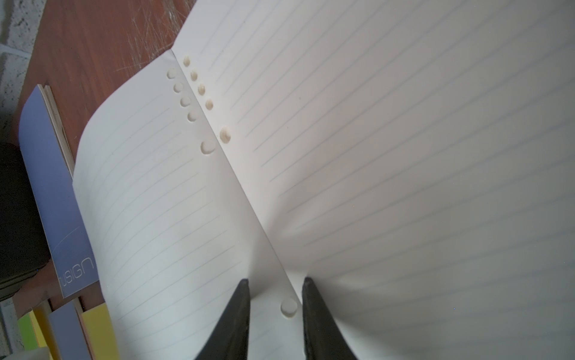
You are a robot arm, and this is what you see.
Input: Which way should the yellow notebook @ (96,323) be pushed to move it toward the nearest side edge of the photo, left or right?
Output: Left.
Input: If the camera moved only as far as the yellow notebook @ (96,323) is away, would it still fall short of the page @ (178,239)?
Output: No.
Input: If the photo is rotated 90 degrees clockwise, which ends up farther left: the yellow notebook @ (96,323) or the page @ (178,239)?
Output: The yellow notebook.
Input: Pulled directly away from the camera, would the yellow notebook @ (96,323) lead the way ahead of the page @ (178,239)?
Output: Yes.
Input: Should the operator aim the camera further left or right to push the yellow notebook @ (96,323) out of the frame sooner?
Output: Right.
